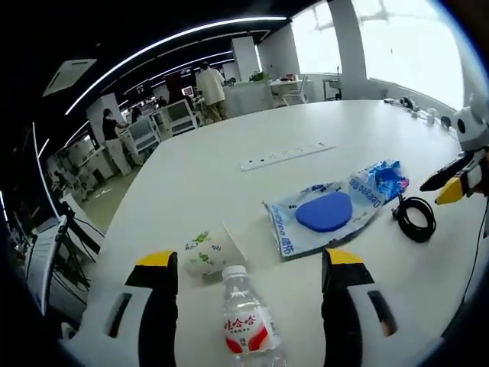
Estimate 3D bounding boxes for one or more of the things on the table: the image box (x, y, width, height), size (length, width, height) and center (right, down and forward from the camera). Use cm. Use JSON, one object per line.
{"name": "white paper cup", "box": [182, 223, 64, 54], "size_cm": [8.3, 4.6, 6.3], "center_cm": [-4.2, 10.4, 20.7]}

